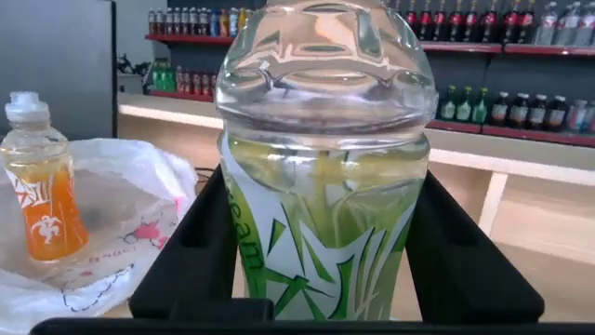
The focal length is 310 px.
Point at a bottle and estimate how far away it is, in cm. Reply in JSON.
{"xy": [33, 147], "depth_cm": 36.5}
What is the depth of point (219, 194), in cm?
10.2
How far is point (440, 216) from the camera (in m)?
0.10
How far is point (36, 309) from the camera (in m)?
0.33
